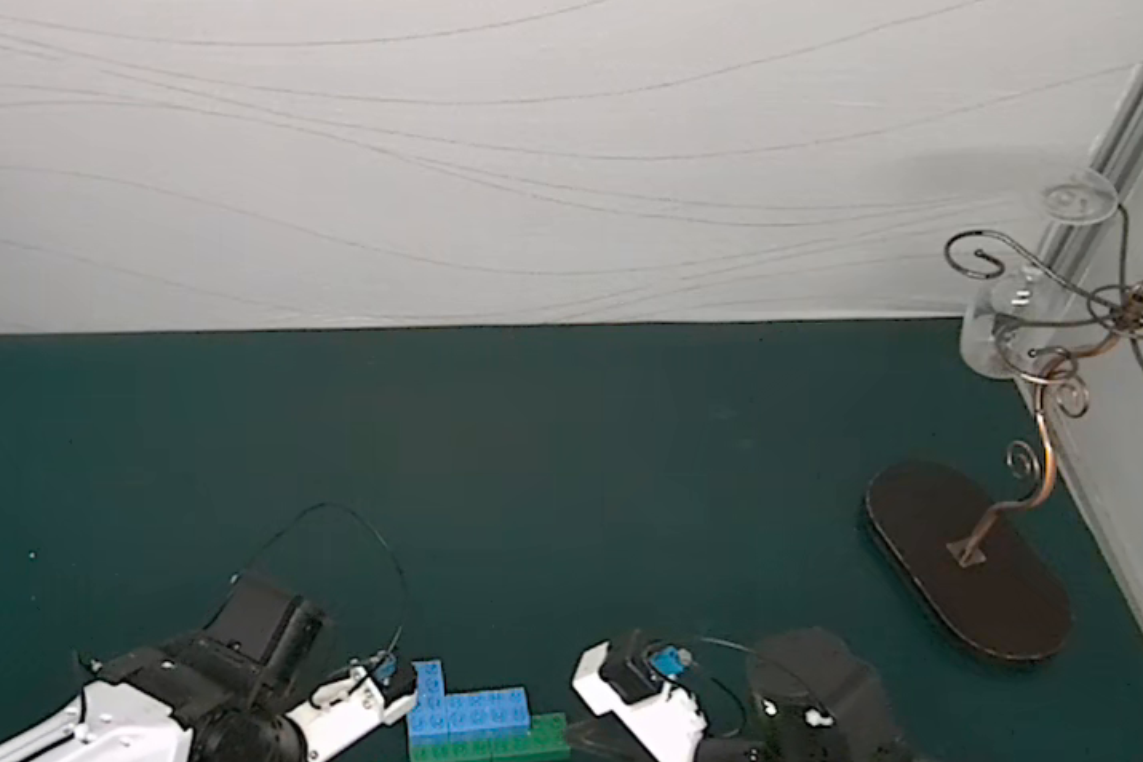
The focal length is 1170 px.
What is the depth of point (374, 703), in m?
0.80
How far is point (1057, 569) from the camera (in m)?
1.04
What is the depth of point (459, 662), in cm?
95.1
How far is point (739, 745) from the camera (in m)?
0.71
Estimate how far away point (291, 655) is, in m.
0.74
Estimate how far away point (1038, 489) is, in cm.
93.2
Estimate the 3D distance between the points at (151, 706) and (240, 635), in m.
0.10
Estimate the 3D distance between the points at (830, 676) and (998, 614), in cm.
46.4
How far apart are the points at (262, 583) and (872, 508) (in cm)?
62.7
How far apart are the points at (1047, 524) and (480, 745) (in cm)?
56.4
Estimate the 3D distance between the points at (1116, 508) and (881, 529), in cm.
28.4
